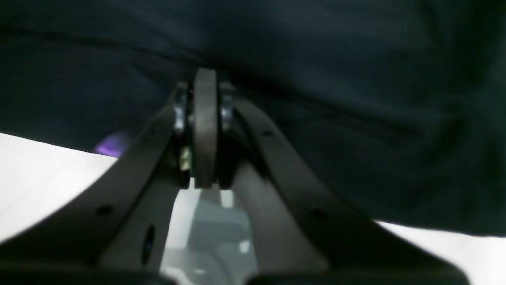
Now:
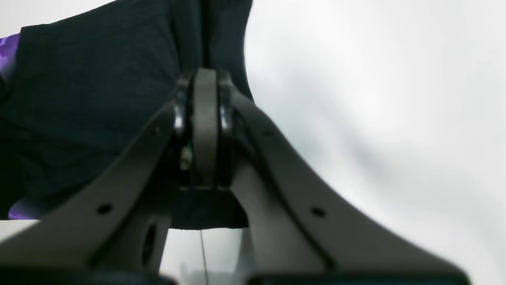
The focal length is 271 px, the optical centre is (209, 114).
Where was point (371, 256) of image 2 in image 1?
on the gripper
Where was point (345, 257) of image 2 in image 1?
on the gripper
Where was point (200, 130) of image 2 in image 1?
moved
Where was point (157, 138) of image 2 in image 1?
on the gripper
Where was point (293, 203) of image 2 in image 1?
on the gripper
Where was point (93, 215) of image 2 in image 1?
on the gripper
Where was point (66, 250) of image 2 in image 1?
on the gripper
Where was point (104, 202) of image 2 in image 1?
on the gripper
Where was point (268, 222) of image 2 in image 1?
on the gripper
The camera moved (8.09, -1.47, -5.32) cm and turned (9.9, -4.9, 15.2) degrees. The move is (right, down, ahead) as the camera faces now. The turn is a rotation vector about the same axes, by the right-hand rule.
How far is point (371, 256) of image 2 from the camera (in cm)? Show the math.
Match in image 1: it moves with the camera, so can't triangulate
Depth ~ 4.7 cm
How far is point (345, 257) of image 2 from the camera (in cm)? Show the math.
Match in image 1: it moves with the camera, so can't triangulate
Depth ~ 4.7 cm
